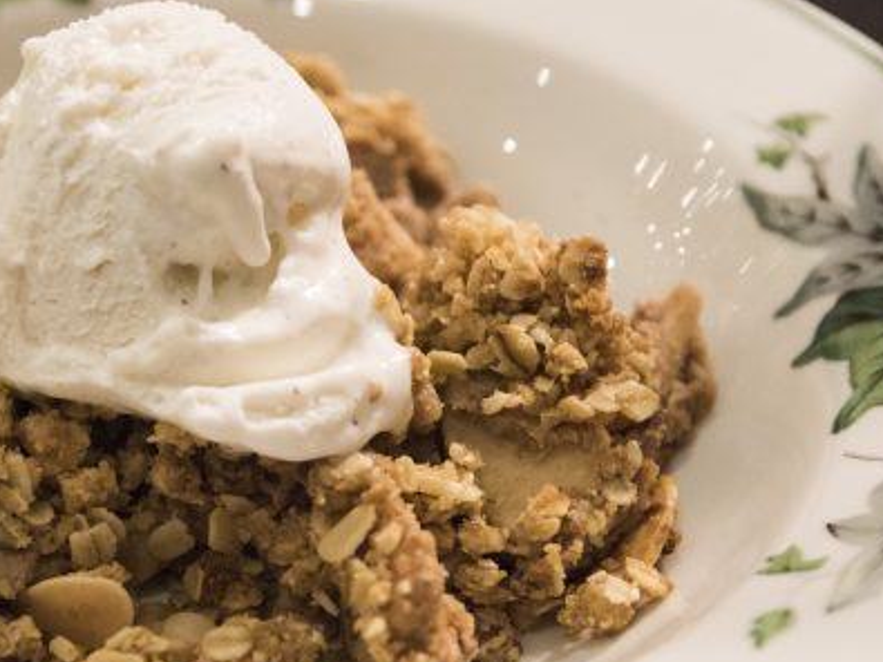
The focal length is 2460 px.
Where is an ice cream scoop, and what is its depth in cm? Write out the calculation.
Location: (175, 240)
Opposite edges: (23, 48), (354, 446)
Apparent size = √((354 − 23)² + (446 − 48)²) = 518 px
Physical size ≈ 6.6 cm
Distance from the camera = focal length × physical size ÷ apparent size = 2460 × 6.6 ÷ 518 = 31.3 cm
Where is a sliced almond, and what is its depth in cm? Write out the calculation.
Location: (79, 607)
Opposite edges: (23, 602), (133, 613)
Apparent size = √((133 − 23)² + (613 − 602)²) = 111 px
Physical size ≈ 1.4 cm
Distance from the camera = focal length × physical size ÷ apparent size = 2460 × 1.4 ÷ 111 = 31.0 cm
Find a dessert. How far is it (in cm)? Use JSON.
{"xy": [162, 499], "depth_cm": 31.9}
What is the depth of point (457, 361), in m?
0.323
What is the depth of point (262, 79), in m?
0.321
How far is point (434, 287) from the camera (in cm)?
33.4
